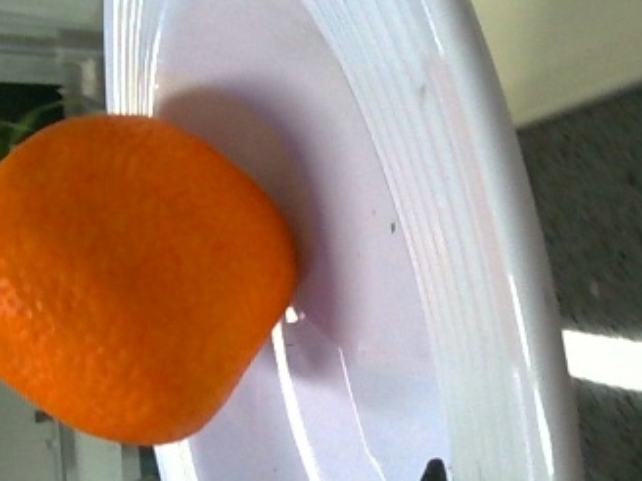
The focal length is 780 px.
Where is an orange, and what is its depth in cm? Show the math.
Location: (118, 274)
Endpoints: (31, 399), (202, 142)
Apparent size = √((202 - 31)² + (399 - 142)²) = 309 px
Actual size ≈ 6.4 cm
Distance = focal length × actual size / apparent size = 780 × 6.4 / 309 = 16.2 cm
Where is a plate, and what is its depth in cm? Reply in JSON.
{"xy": [431, 268], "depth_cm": 7.8}
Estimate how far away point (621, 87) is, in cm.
23.0
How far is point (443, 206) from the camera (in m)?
0.072
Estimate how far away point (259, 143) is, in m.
0.182
